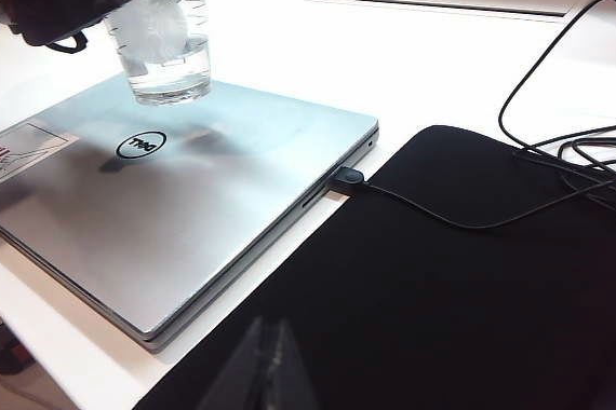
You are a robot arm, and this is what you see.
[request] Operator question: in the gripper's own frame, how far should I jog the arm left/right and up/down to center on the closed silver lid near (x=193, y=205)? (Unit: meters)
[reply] 0.078 m left, then 0.120 m down
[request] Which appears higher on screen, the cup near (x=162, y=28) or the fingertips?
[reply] the cup near (x=162, y=28)
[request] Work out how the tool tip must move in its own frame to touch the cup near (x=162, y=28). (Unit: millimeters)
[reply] 106 mm left, then 27 mm down, then 275 mm forward
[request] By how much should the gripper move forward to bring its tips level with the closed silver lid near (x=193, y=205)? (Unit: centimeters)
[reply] 19.4 cm
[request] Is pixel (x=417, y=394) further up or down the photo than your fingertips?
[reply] down
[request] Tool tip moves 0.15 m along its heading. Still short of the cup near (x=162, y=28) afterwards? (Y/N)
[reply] Y
